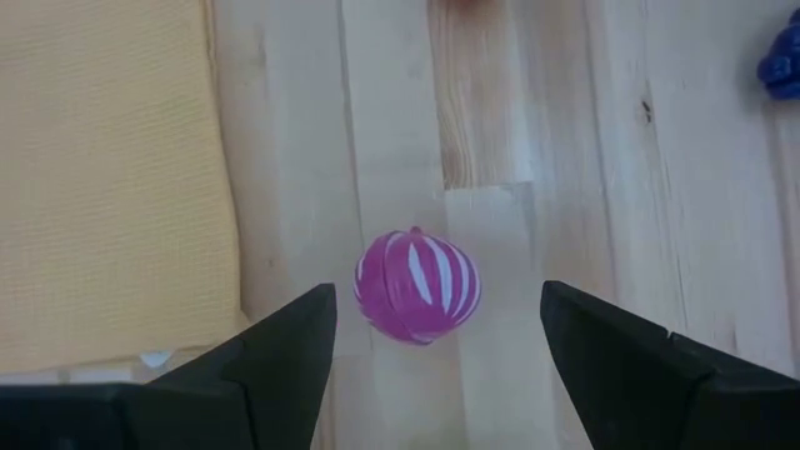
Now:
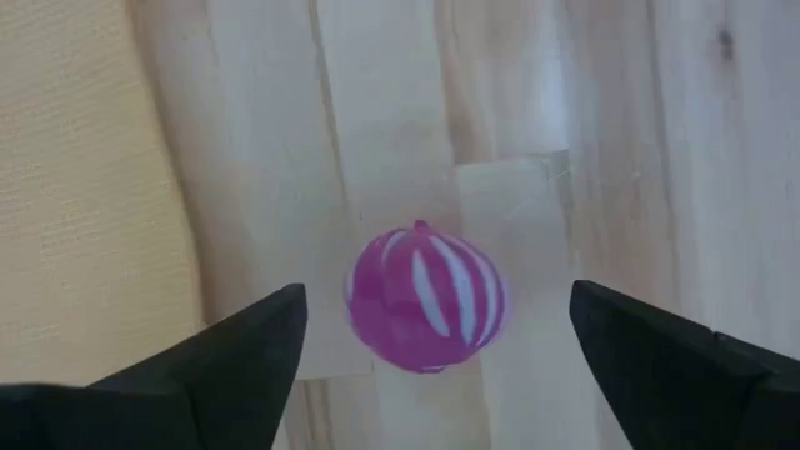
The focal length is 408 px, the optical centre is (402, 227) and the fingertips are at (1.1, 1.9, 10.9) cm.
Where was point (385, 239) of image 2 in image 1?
[388, 236]
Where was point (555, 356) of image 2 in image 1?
[520, 348]
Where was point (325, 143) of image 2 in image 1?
[346, 168]
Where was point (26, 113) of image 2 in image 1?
[125, 132]
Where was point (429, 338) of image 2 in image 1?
[419, 308]
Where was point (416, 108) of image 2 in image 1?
[417, 144]
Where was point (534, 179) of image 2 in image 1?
[506, 203]
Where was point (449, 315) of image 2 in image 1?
[434, 293]
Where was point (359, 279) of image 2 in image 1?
[367, 265]
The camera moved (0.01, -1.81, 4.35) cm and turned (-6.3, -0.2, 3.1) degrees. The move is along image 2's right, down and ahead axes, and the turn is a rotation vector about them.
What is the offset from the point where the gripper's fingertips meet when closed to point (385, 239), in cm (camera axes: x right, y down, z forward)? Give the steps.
In image 1: (388, 236)
Lens distortion: small
Corrected for the turn = (388, 236) rotated by (6.3, 0.2, -3.1) degrees = (389, 192)
Parallax in y = 192 - 239 = -47 px
Pixels from centre = 192 - 227 = -35 px
Depth = (focal length * move down - pixels from centre * move ahead) / parallax = (408 * (-1.81) - (-35) * 4.35) / (-47) = (-738.48 - (-152.25)) / (-47) = -586.23 / (-47) = 12.5 cm
Right of the camera = (x - centre x) * depth / focal length = (385 - 402) * 12.5 / 408 = -0.5 cm
Down from the camera = (y - centre y) * depth / focal length = (239 - 227) * 12.5 / 408 = 0.4 cm
From the fingertips = (right, down, depth) - fingertips = (-0.5, 0.4, 12.5) - (1.1, 1.9, 10.9) = (-1.6, -1.5, 1.6) cm
Between the fingers? no
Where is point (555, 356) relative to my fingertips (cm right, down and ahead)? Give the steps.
In image 1: (520, 348)
Lens distortion: small
Corrected for the turn = (520, 348) rotated by (6.3, 0.2, -3.1) degrees = (524, 294)
Parallax in y = 294 - 356 = -62 px
Pixels from centre = 294 - 227 = 67 px
Depth = (focal length * move down - pixels from centre * move ahead) / parallax = (408 * (-1.81) - 67 * 4.35) / (-62) = (-738.48 - 291.45) / (-62) = -1029.93 / (-62) = 16.6 cm
Right of the camera = (x - centre x) * depth / focal length = (555 - 402) * 16.6 / 408 = 6.2 cm
Down from the camera = (y - centre y) * depth / focal length = (356 - 227) * 16.6 / 408 = 5.2 cm
From the fingertips = (right, down, depth) - fingertips = (6.2, 5.2, 16.6) - (1.1, 1.9, 10.9) = (5.1, 3.3, 5.7) cm
Between the fingers? no
